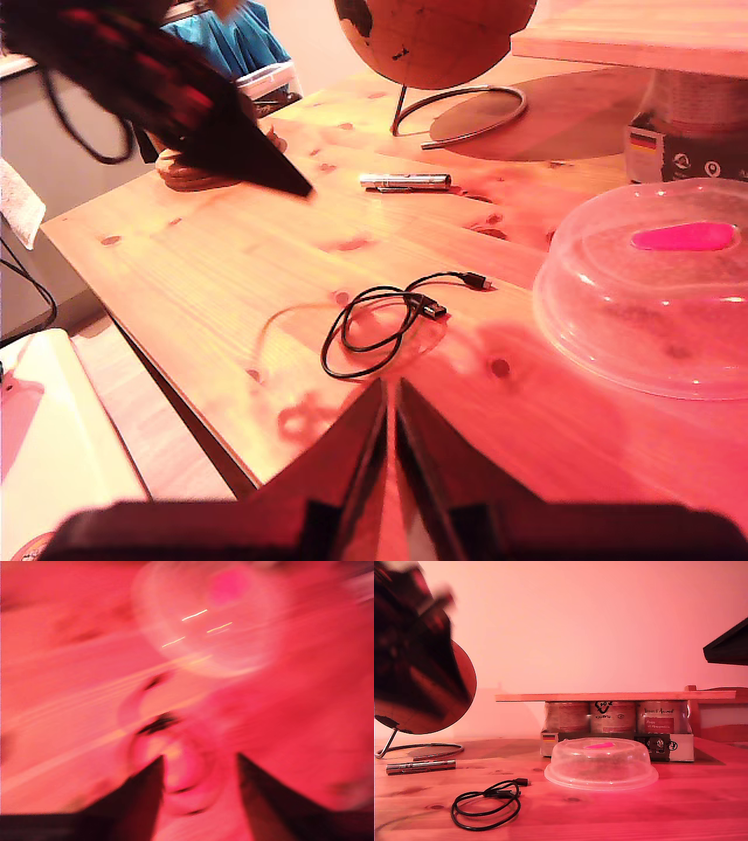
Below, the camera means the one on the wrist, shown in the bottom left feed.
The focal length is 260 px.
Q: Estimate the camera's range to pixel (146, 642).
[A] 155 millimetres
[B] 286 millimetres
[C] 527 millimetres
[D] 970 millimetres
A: [B]
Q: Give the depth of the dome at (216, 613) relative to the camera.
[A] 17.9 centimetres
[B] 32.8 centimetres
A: [B]
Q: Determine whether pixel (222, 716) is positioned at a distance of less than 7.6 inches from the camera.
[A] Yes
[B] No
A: [B]
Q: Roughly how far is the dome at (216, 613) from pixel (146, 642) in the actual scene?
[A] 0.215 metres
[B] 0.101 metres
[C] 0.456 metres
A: [B]
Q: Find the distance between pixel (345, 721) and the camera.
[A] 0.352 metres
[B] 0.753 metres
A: [A]
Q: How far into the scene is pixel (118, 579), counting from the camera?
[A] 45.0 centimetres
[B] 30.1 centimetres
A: [B]
